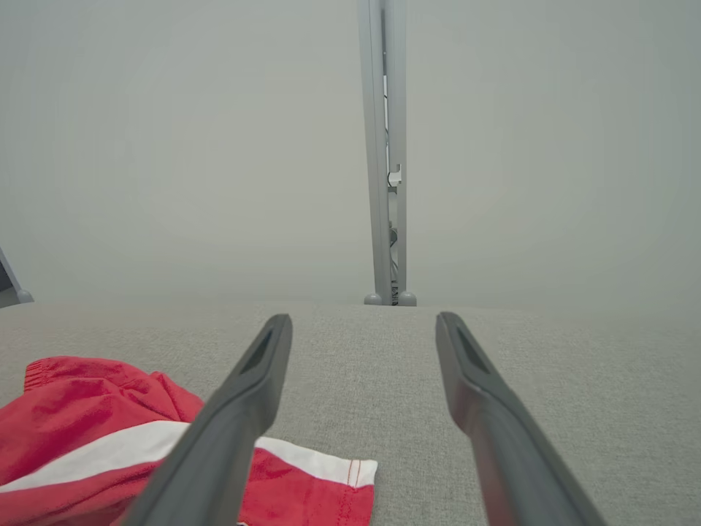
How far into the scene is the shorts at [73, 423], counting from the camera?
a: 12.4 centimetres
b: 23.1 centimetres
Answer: b: 23.1 centimetres
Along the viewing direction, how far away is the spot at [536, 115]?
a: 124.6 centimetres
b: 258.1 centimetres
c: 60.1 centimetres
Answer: c: 60.1 centimetres
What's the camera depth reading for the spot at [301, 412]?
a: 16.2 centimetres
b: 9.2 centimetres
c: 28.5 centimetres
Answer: c: 28.5 centimetres
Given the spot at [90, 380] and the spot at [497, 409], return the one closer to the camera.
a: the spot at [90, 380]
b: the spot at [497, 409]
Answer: b: the spot at [497, 409]
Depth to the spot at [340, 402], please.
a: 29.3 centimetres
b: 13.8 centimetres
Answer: a: 29.3 centimetres
